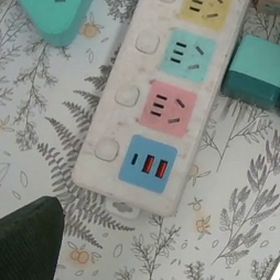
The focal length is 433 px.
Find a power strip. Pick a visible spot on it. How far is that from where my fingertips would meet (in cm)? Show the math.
Where the fingertips would meet: at (193, 207), depth: about 14.9 cm
Power strip: at (172, 75), depth: about 31.3 cm
Forward = object depth - fingertip depth = 31.3 - 14.9 = 16.4 cm
Right of the fingertips: about -1.4 cm
Down from the fingertips: about -7.5 cm
Distance = sqrt(forward^2 + right^2 + down^2) = sqrt(16.4^2 + (-1.4)^2 + (-7.5)^2) = 18.1 cm
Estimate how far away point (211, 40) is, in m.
0.316
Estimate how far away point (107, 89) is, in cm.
31.3
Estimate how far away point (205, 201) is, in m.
0.332
